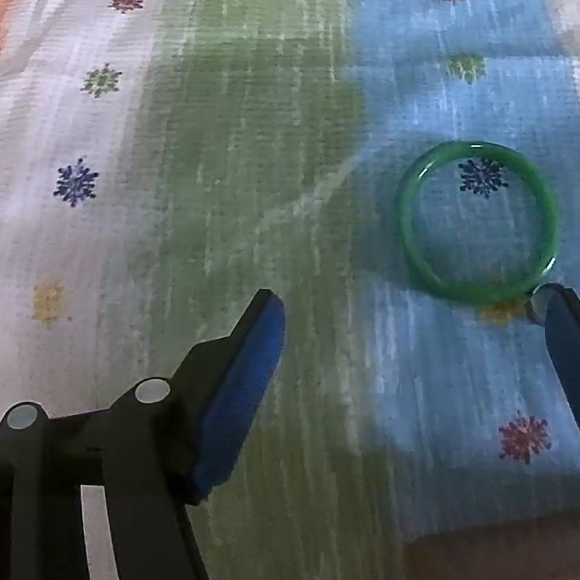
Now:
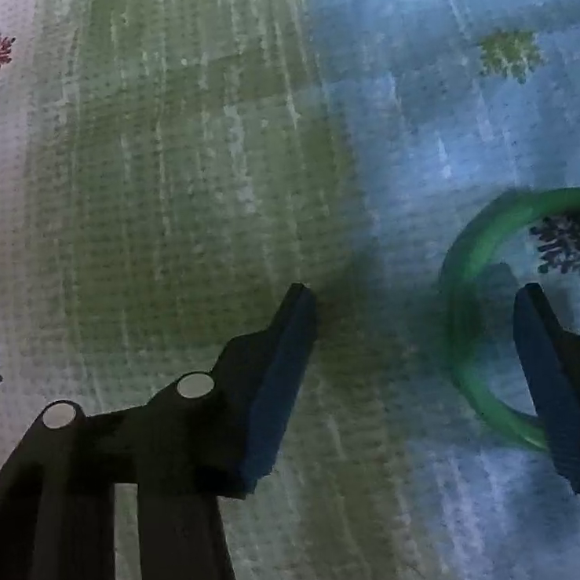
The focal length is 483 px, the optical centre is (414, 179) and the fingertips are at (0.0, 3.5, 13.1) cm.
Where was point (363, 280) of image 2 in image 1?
[356, 171]
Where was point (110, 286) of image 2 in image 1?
[198, 149]
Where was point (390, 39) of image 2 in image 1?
[397, 47]
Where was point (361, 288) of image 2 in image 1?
[354, 176]
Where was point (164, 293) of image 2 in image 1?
[233, 157]
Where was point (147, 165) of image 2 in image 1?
[237, 88]
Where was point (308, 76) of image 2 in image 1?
[345, 59]
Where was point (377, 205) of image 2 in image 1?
[373, 130]
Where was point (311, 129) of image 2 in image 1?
[342, 88]
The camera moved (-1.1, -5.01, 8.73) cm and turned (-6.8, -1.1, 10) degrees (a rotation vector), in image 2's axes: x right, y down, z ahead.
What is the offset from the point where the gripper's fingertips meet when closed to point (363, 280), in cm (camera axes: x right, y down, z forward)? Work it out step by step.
In image 1: (356, 171)
Lens distortion: small
Corrected for the turn = (356, 171) rotated by (6.8, 1.1, -10) degrees = (359, 123)
Disparity in y = 123 - 280 = -157 px
Pixels from centre = 123 - 179 = -56 px
Depth = (focal length × move down - pixels from centre × move ahead) / disparity = (483 × (-5.01) - (-56) × 8.73) / (-157) = (-2419.83 - (-488.88)) / (-157) = -1930.95 / (-157) = 12.3 cm
Right of the camera = (x - centre x) × depth / focal length = (363 - 414) × 12.3 / 483 = -1.3 cm
Down from the camera = (y - centre y) × depth / focal length = (280 - 179) × 12.3 / 483 = 2.6 cm
From the fingertips = (right, down, depth) - fingertips = (-1.3, 2.6, 12.3) - (0.0, 3.5, 13.1) = (-1.3, -0.9, -0.8) cm
Would closing now pinch that exact spot? maybe
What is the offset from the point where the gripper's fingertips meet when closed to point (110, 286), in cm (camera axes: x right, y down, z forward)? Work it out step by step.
In image 1: (198, 149)
Lens distortion: too large to triangulate
Depth ≈ 11.2 cm
Right of the camera ≈ -8.4 cm
Down from the camera ≈ 2.9 cm
From the fingertips = (right, down, depth) - fingertips = (-8.4, 2.9, 11.2) - (0.0, 3.5, 13.1) = (-8.4, -0.6, -1.9) cm
Would closing now pinch that exact spot? no
